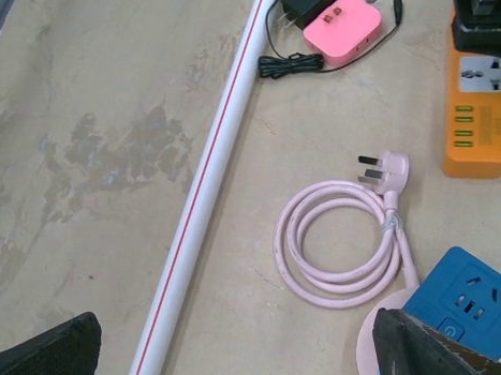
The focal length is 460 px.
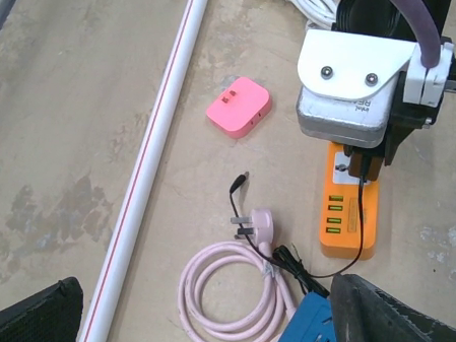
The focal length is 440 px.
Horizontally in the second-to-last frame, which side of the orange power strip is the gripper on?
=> left
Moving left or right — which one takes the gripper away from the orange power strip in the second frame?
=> left
